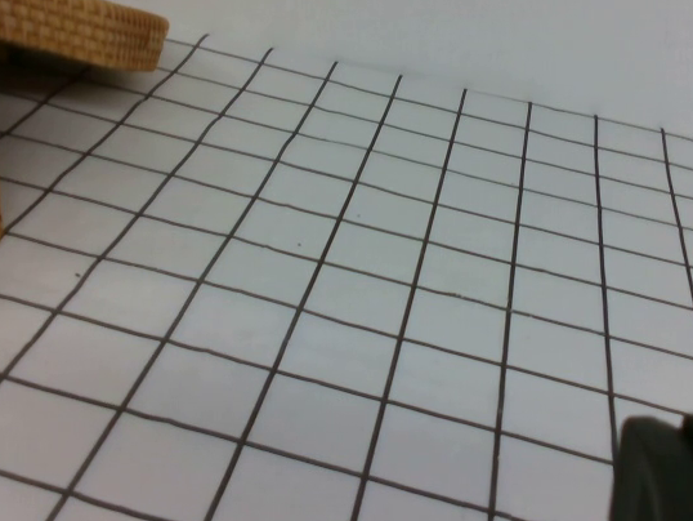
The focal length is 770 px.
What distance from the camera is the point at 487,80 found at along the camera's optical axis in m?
0.562

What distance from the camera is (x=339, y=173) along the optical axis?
469 millimetres

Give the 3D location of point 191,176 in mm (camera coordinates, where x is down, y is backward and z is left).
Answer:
(-48, -444, 89)

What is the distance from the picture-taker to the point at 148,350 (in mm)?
342

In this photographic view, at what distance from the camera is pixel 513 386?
0.358 metres

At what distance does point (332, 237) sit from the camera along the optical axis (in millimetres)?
420

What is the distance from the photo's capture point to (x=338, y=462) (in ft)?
1.025

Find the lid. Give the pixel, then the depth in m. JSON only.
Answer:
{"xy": [72, 21], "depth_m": 0.394}

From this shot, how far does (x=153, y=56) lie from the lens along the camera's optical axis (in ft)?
1.550

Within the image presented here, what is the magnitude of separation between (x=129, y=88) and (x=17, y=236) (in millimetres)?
157

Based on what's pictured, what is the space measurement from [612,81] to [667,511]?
1.664ft

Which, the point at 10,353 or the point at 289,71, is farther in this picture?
the point at 289,71

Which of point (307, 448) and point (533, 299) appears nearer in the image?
point (307, 448)

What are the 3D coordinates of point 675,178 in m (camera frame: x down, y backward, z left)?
(-0.055, -0.525, -0.223)

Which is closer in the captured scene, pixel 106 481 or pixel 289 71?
pixel 106 481

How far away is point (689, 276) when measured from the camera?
44.4cm

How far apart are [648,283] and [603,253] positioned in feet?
0.098

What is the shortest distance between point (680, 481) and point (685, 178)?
1.570 feet
